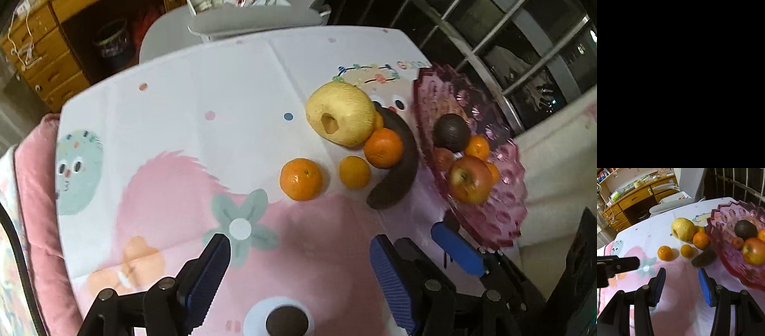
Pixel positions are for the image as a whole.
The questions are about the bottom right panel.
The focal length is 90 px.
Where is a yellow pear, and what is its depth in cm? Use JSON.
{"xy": [683, 229], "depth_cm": 21.7}
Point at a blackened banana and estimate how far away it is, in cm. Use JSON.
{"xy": [702, 258], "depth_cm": 20.3}
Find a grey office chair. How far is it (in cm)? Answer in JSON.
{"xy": [690, 184], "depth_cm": 51.9}
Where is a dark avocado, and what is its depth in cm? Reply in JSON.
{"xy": [745, 229], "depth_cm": 18.4}
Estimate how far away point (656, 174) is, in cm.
106.6
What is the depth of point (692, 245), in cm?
25.5
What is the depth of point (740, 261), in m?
0.177
